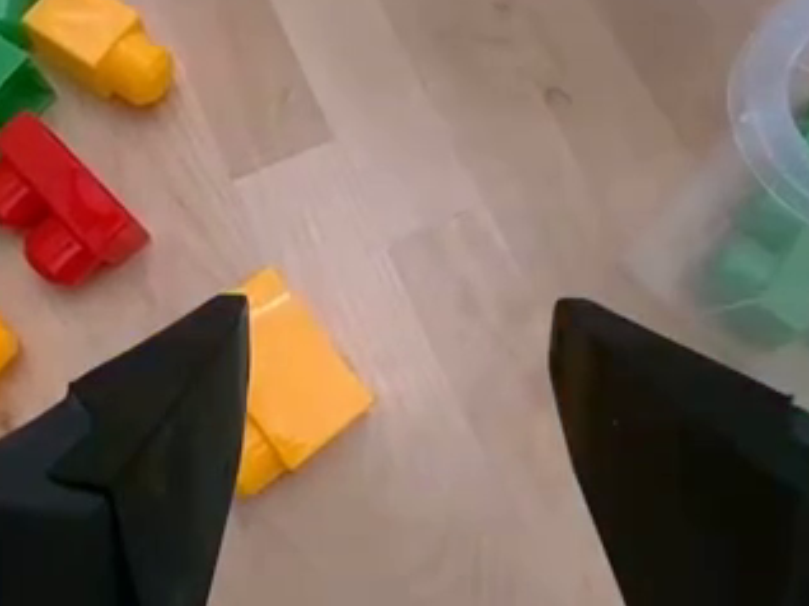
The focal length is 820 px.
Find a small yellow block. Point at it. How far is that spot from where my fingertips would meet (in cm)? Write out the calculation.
Where the fingertips would meet: pixel (411, 322), depth ≈ 10.9 cm
Small yellow block: pixel (87, 36), depth ≈ 33.1 cm
Forward = object depth - fingertip depth = 33.1 - 10.9 = 22.2 cm
Right of the fingertips ≈ -10.9 cm
Down from the fingertips ≈ -7.7 cm
Distance = √(forward² + right² + down²) = √(22.2² + (-10.9)² + (-7.7)²) = 25.9 cm
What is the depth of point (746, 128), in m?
0.206
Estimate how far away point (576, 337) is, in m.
0.098
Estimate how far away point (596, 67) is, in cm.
37.3
